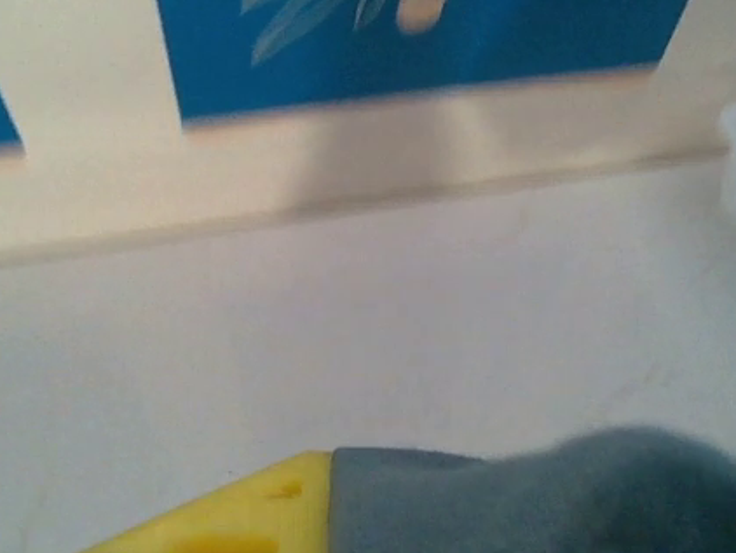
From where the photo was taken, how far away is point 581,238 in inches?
25.59

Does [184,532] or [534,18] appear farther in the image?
[534,18]

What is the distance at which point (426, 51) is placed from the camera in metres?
0.53

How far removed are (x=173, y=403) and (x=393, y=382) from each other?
0.17 m

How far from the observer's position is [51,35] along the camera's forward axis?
444mm

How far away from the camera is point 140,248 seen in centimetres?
61.6

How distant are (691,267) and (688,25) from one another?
0.21 m

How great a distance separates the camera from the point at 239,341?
22.33 inches

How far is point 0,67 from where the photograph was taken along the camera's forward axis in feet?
1.49

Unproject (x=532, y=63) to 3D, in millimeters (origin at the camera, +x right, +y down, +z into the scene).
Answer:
(136, -177, 568)

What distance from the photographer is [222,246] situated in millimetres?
622

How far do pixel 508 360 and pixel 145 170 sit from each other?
0.34 meters

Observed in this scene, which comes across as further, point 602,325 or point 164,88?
point 602,325

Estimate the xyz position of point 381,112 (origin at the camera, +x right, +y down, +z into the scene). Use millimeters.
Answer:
(11, -138, 573)

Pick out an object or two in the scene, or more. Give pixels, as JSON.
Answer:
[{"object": "cloth", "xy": [602, 548]}]

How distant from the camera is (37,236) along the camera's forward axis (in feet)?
1.94

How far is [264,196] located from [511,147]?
0.24 meters

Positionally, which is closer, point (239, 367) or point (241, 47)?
point (241, 47)
